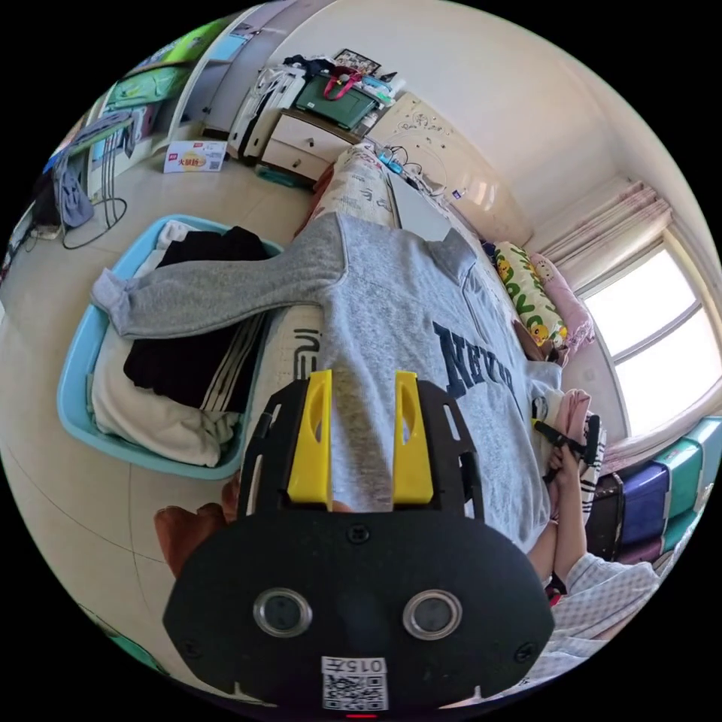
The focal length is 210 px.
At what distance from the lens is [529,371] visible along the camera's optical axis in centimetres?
67.9

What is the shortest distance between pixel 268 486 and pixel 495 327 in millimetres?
683

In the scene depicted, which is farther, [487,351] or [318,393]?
[487,351]

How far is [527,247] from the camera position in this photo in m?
1.767

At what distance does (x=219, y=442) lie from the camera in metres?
0.343

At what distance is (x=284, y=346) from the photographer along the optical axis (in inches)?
8.41

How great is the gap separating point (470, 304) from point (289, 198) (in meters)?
1.365

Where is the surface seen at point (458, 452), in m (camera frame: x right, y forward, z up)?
(0.037, 0.073, -0.033)

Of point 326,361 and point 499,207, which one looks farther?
point 499,207

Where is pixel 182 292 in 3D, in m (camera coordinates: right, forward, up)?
(-0.341, 0.293, 0.140)

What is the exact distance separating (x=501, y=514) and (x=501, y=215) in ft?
8.647

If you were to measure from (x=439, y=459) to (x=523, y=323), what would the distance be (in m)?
1.631

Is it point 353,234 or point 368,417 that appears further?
point 353,234

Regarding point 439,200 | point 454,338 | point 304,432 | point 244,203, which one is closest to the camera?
point 304,432

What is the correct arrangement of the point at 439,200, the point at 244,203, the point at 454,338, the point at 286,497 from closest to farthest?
the point at 286,497
the point at 454,338
the point at 244,203
the point at 439,200

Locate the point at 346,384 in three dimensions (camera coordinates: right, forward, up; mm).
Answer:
(-16, 195, -16)

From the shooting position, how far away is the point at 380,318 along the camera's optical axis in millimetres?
262

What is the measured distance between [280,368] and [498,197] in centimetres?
259.1

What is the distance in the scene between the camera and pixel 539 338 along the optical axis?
3.613ft

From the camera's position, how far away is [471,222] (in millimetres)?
1740

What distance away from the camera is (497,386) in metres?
0.364

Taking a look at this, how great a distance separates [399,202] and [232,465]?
2.874 feet

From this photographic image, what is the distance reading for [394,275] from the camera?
1.077ft
